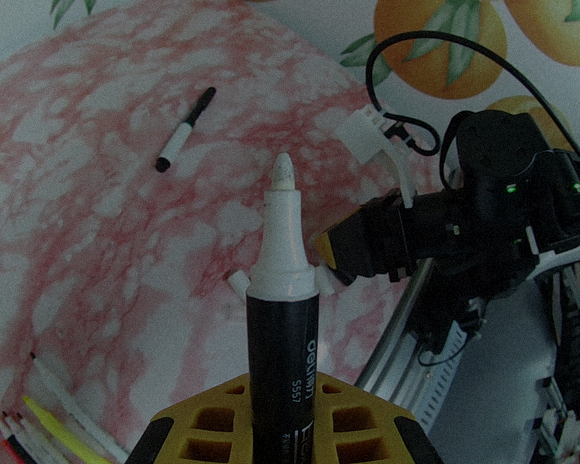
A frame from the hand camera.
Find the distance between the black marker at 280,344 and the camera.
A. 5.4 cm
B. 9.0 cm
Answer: A.
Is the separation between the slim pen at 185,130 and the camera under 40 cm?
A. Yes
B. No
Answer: A.
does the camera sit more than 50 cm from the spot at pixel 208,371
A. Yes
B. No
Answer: B.
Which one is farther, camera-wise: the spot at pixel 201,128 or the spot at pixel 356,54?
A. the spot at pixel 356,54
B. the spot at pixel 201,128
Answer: A.
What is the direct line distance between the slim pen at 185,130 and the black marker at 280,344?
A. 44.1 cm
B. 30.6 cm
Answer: B.
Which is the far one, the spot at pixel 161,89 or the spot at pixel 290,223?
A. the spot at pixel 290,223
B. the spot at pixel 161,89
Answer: B.
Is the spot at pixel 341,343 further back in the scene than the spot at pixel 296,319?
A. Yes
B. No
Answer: A.
